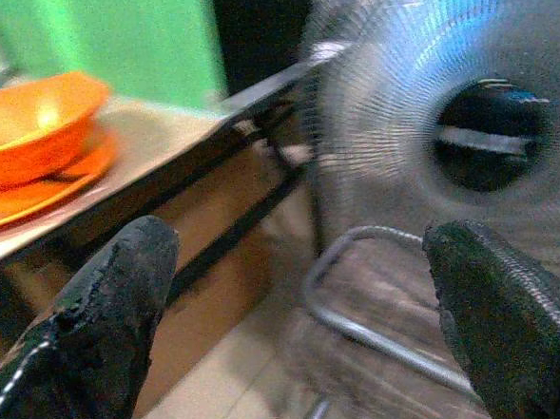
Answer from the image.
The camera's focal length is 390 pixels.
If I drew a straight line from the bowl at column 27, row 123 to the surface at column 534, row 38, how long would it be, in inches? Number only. 18.9
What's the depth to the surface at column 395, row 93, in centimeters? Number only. 36.3
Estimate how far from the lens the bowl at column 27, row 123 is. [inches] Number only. 16.2
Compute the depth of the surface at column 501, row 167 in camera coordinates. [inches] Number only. 12.7
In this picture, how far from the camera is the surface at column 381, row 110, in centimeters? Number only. 37.7
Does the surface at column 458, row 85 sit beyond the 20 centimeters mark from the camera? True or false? true
